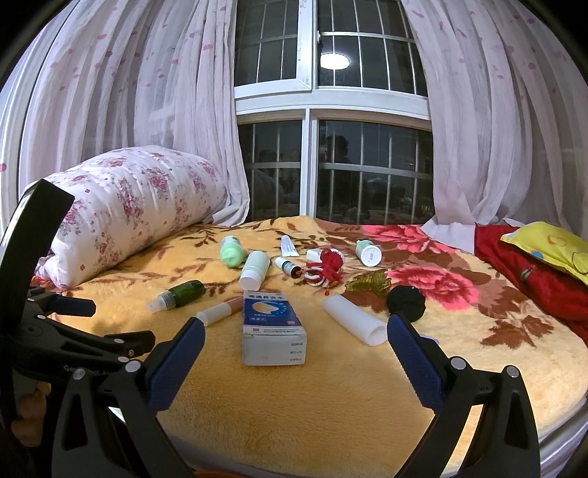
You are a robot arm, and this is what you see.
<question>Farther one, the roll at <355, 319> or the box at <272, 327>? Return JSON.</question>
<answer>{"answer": "roll"}</answer>
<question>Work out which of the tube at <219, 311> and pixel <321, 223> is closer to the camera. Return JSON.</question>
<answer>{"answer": "tube at <219, 311>"}</answer>
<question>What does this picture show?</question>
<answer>A black gripper reaches over a bed with a tan floral blanket, where a box, bottles and other small items are scattered in front of a curtained window.</answer>
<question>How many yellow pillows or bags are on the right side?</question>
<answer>Just one.</answer>
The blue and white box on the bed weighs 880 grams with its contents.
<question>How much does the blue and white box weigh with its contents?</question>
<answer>It weighs 880 grams.</answer>
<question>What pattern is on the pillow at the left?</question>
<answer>It has a pattern of pink flowers on a white background.</answer>
